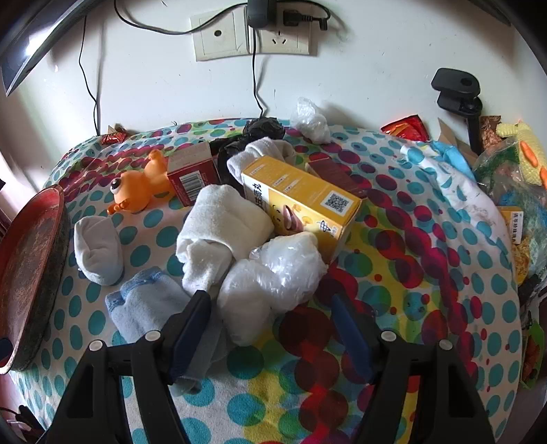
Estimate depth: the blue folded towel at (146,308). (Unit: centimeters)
Approximately 10.4 cm.
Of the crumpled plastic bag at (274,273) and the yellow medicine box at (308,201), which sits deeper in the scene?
The yellow medicine box.
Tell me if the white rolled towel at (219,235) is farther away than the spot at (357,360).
Yes.
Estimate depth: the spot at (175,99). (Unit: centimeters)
Approximately 30.0 cm.
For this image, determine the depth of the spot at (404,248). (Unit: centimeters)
Approximately 16.7 cm.
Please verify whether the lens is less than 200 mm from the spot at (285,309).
Yes.
